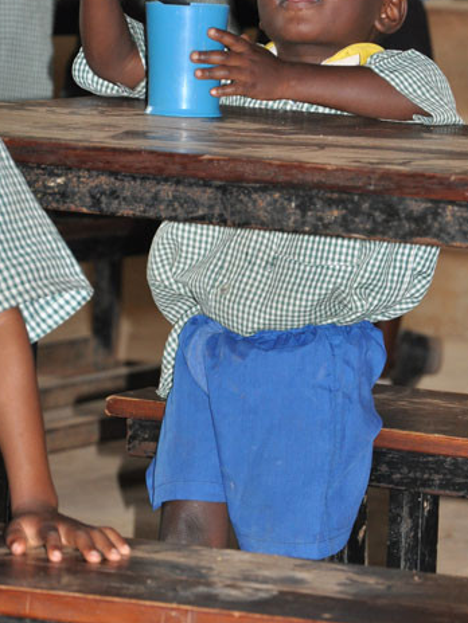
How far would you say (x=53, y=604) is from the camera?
250 centimetres

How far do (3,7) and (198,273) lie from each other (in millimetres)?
2904

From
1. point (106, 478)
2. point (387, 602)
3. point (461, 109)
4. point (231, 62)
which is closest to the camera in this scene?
point (387, 602)

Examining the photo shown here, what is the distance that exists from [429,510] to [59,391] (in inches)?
129

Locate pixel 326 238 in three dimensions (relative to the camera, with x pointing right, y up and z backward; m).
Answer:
(0.12, 0.09, -3.78)

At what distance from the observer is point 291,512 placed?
3.71m

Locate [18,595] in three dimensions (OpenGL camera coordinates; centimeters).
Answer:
(-19, -24, -252)

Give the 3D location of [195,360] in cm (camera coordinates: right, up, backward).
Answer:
(-5, -6, -384)

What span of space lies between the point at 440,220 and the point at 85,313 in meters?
7.51

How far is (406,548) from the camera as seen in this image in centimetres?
397

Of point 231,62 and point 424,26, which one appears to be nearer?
point 231,62

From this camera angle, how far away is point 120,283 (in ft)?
27.3

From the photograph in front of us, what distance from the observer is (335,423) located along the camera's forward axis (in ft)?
12.4

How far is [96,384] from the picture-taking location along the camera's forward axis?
24.3ft

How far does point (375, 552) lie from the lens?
5526 millimetres

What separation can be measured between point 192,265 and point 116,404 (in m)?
0.28

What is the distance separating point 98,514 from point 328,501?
7.51ft

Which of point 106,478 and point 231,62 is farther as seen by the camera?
point 106,478

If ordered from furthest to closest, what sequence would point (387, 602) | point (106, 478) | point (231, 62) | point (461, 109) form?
point (461, 109) > point (106, 478) > point (231, 62) > point (387, 602)

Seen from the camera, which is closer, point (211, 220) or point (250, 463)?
point (211, 220)

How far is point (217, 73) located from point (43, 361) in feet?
13.8

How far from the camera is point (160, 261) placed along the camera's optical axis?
3.98 m

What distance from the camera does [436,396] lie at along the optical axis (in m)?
4.32
